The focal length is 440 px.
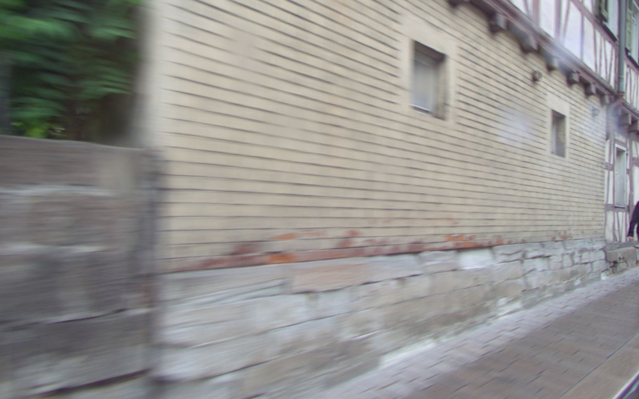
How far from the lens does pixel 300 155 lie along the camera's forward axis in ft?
10.5

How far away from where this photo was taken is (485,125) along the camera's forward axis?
16.6 ft

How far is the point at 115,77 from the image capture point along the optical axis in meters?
3.10

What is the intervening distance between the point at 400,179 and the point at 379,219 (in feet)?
1.45

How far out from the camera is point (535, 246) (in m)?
5.92

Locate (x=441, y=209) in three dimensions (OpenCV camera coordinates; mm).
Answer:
(1243, 103, 4428)

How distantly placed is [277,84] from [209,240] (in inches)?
44.2

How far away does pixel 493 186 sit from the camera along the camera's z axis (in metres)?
5.18

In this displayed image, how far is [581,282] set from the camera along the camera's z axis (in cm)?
723

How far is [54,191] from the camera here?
2.25 metres

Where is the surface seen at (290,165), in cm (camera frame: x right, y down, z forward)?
(-20, -23, 315)

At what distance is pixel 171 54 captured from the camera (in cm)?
257

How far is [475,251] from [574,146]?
3.51m

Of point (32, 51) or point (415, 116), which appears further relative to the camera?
point (415, 116)

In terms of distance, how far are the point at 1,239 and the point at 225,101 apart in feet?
4.40

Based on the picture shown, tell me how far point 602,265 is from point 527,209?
11.4 ft

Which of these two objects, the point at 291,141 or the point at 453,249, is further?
the point at 453,249

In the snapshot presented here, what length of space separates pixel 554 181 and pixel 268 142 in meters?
5.18

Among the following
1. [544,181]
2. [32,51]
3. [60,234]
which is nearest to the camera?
[60,234]

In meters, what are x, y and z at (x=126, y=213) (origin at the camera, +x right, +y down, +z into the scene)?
(-1.04, 0.07, 2.43)

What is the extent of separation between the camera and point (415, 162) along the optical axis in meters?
4.14

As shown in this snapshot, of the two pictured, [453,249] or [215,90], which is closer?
[215,90]

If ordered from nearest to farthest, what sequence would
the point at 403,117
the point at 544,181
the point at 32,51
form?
1. the point at 32,51
2. the point at 403,117
3. the point at 544,181
